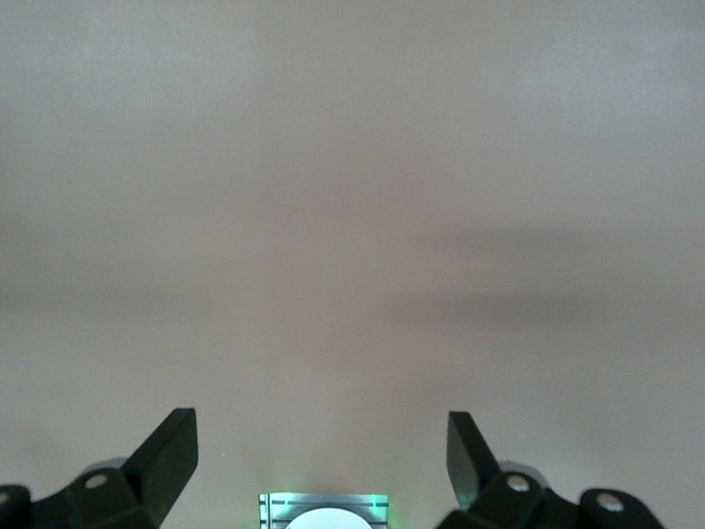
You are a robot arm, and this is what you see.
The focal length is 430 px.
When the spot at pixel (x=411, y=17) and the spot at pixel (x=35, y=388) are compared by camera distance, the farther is the spot at pixel (x=35, y=388).
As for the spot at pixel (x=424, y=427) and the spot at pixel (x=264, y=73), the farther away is the spot at pixel (x=424, y=427).
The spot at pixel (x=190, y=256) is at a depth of 20.2 in.
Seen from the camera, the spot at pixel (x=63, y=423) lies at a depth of 23.0 in.
